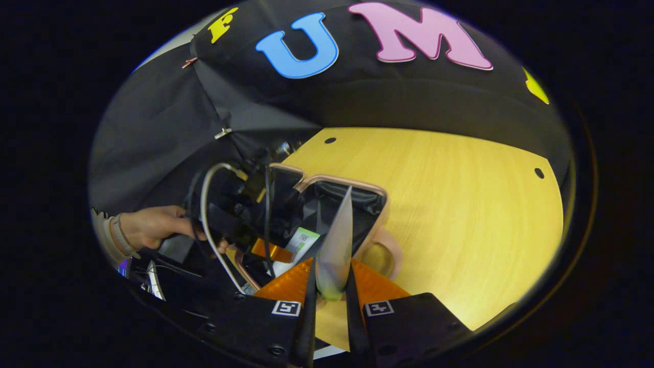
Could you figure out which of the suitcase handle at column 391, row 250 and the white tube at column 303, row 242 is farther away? the white tube
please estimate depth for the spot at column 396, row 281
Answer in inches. 9.3 inches
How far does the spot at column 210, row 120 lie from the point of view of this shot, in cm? 59.9 centimeters
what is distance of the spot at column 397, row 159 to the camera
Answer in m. 0.475 meters
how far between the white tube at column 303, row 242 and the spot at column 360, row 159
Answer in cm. 37.4 centimeters
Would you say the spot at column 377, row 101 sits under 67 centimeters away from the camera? yes
